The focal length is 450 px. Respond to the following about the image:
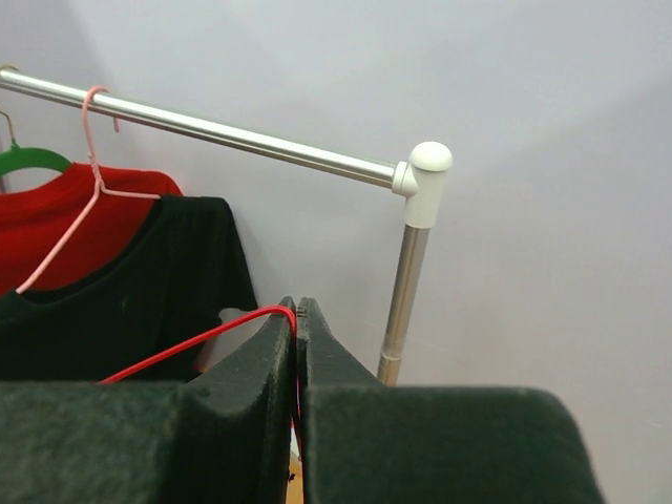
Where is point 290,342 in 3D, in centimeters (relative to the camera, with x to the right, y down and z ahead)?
(-1.1, 2.1, 10.4)

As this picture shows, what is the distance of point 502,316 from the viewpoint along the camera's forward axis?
602mm

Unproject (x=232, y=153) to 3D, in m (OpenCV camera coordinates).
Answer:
(-0.144, -0.137, 0.622)

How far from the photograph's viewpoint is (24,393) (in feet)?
0.106

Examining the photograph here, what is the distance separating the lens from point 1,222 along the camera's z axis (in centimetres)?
46.5

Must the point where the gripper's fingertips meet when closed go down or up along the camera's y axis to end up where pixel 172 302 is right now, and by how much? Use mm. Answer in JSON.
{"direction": "down", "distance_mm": 52}

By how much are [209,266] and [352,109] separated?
0.964 ft

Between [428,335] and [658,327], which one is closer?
[658,327]

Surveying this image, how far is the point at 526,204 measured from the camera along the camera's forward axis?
1.734ft

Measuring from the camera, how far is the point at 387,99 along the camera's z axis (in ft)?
1.726

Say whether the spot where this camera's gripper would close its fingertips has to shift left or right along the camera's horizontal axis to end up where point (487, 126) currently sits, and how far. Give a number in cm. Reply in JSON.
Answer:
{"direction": "right", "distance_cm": 17.9}

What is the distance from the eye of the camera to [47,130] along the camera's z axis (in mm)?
720

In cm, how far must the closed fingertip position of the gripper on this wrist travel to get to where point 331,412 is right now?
11.7

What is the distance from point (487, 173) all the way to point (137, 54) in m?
0.489

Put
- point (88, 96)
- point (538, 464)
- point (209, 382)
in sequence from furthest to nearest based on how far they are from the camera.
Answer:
1. point (88, 96)
2. point (209, 382)
3. point (538, 464)

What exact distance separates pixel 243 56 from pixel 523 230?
15.92 inches

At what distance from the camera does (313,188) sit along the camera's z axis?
1.988 ft

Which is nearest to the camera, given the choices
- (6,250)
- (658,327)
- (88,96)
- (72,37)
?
(88,96)

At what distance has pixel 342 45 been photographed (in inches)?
20.28

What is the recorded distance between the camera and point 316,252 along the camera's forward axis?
65.0 centimetres

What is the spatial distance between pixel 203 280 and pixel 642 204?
54.7 centimetres

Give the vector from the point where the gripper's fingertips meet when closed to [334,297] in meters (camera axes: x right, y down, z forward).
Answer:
(0.009, 0.049, 0.527)

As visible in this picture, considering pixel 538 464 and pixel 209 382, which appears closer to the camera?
pixel 538 464

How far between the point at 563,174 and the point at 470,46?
17.1 centimetres

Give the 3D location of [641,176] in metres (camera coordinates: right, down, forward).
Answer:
(0.317, -0.078, 0.478)

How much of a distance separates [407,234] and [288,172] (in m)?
0.290

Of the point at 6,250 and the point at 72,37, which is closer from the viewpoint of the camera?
the point at 6,250
